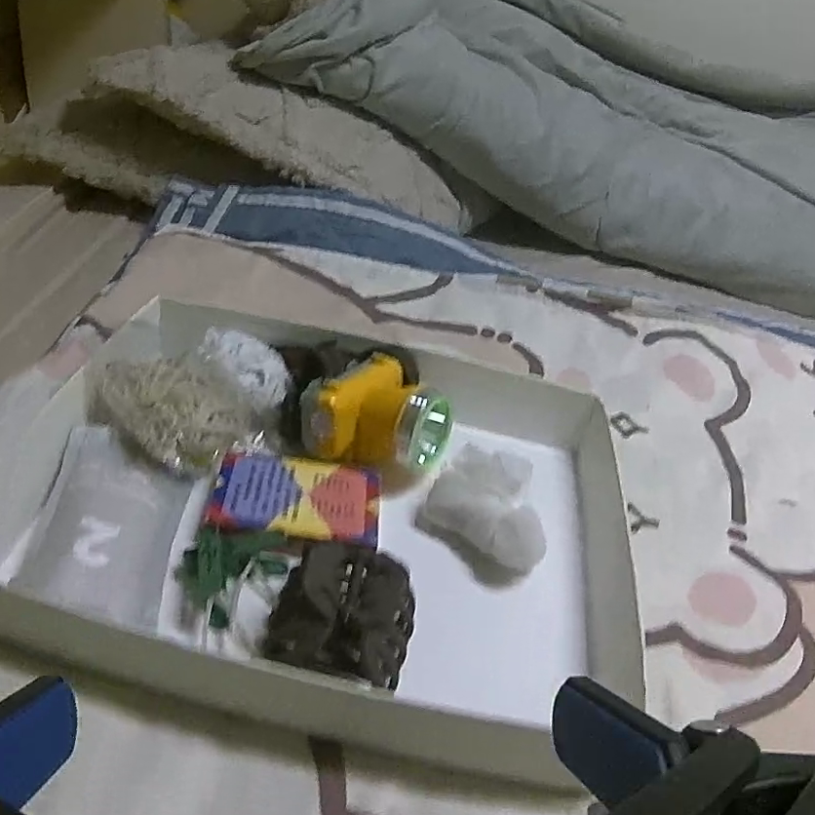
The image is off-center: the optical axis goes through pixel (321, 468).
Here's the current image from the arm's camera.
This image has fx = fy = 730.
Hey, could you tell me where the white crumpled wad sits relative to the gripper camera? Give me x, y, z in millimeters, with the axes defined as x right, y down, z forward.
(92, -4, 381)
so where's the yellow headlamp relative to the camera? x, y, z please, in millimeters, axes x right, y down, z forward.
(29, -57, 418)
